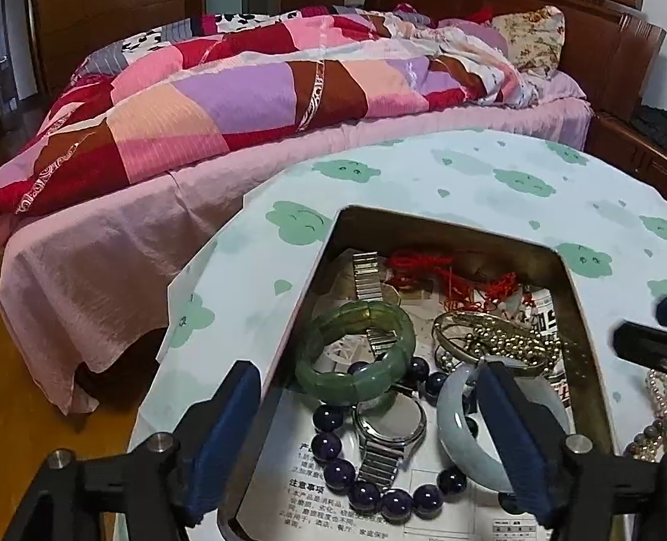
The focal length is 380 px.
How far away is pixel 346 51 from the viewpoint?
951mm

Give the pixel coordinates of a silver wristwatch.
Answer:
(391, 425)

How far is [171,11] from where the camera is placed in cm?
223.8

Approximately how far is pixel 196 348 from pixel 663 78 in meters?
1.93

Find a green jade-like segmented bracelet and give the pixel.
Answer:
[356,347]

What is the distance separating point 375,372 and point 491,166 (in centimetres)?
30.9

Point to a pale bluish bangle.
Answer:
[464, 427]

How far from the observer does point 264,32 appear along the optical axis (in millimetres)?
926

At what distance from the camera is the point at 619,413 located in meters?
0.17

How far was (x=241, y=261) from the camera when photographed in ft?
0.83

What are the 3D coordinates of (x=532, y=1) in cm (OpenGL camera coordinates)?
(91.2, 129.1, -126.6)

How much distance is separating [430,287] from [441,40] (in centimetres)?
133.1

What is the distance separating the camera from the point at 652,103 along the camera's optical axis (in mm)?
1115

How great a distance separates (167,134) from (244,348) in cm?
59.3

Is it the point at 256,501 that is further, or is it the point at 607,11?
the point at 607,11

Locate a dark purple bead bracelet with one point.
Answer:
(363, 491)

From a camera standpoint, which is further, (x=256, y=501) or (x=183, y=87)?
(x=183, y=87)

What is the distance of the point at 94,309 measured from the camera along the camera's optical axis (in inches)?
25.32

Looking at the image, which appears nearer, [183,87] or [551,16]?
[183,87]

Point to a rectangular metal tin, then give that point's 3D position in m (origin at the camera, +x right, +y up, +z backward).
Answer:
[580,331], at (0.131, -0.033, -0.168)

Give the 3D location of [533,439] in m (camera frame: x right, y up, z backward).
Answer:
(0.045, -0.040, -0.072)

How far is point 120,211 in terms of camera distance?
59.9cm
